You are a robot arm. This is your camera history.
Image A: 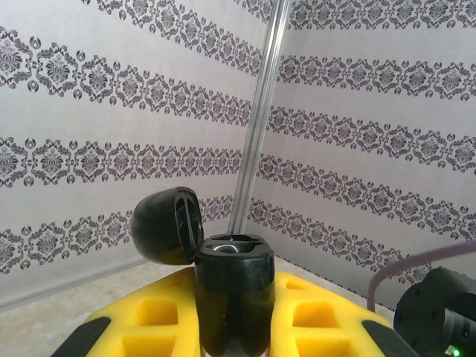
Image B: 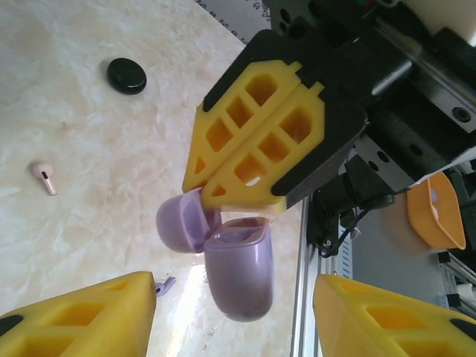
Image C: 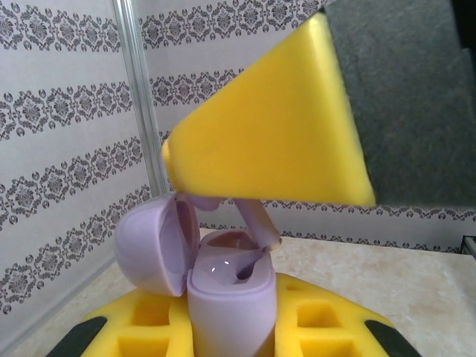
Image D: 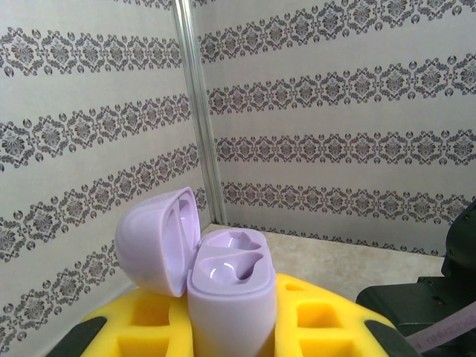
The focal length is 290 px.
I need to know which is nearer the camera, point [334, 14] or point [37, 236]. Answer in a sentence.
Of point [334, 14] and point [37, 236], the one in front from the camera's view is point [37, 236].

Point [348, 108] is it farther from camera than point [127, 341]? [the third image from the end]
Yes.

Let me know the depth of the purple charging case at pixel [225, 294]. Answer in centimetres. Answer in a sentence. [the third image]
The purple charging case at pixel [225, 294] has a depth from the camera of 5.7cm.

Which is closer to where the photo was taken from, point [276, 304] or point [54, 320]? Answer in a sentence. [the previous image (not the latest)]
Looking at point [276, 304] and point [54, 320], what sits nearer the lens is point [276, 304].

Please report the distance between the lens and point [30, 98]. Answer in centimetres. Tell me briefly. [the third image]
The estimated depth of point [30, 98] from the camera is 49.6cm.

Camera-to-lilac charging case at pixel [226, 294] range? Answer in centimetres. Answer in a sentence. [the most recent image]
Judging by eye, the lilac charging case at pixel [226, 294] is 5.7cm from the camera.

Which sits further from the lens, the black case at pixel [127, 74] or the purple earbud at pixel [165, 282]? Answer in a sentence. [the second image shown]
Comparing the black case at pixel [127, 74] and the purple earbud at pixel [165, 282], the more distant object is the black case.

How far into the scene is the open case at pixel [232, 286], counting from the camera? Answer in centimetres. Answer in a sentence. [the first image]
The open case at pixel [232, 286] has a depth from the camera of 7.2cm.

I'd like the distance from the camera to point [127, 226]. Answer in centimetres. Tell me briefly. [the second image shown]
Looking through the camera, point [127, 226] is about 31.0cm away.

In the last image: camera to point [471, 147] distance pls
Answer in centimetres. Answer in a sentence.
Relative to the camera, point [471, 147] sits at a depth of 54.5cm.

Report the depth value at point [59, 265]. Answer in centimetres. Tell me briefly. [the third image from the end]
The estimated depth of point [59, 265] from the camera is 25.9cm.

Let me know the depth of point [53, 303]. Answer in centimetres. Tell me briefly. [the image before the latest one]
Point [53, 303] lies at roughly 54.8cm from the camera.

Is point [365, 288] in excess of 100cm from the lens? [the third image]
No.

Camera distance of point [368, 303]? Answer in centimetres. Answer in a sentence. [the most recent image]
From where the picture was taken, point [368, 303] is about 19.4cm away.

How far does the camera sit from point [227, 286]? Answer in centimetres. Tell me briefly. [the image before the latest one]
Point [227, 286] sits 6.0cm from the camera.

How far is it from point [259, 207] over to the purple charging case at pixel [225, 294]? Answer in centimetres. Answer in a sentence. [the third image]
The 3D distance between point [259, 207] and the purple charging case at pixel [225, 294] comes to 2.6cm.

